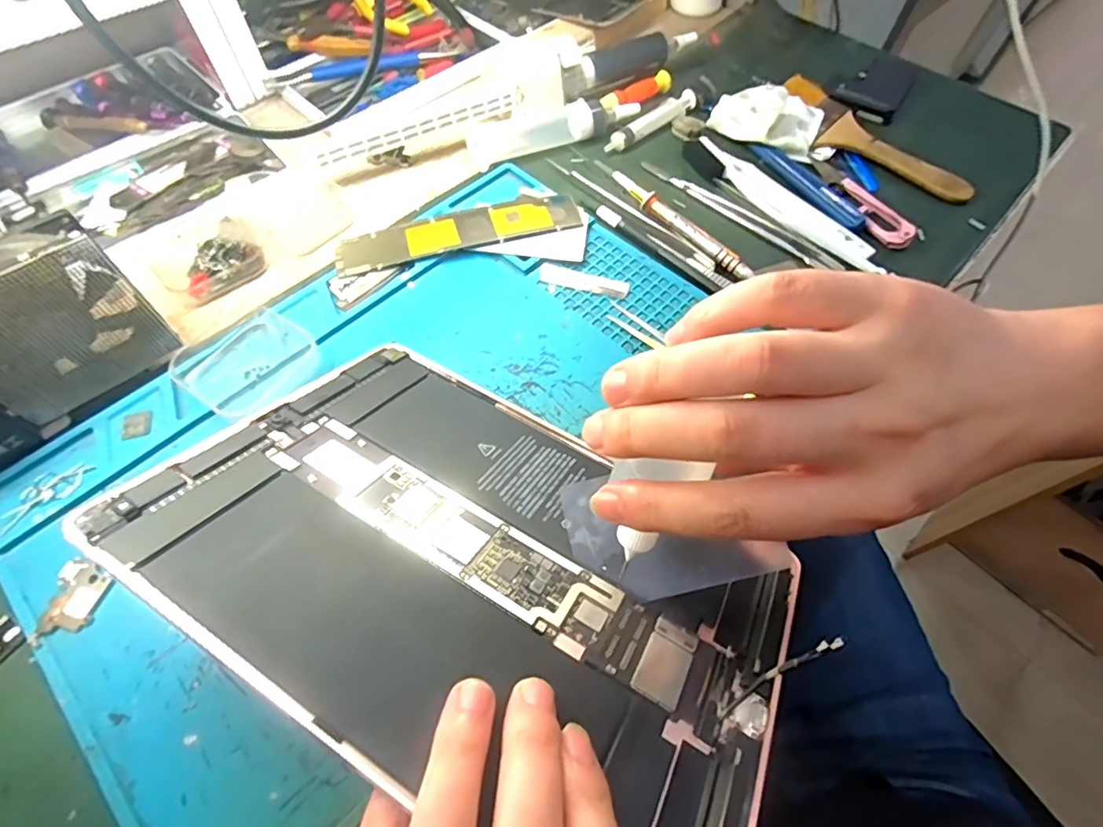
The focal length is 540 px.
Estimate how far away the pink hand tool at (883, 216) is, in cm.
37.6
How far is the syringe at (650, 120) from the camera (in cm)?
42.4
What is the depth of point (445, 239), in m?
0.36
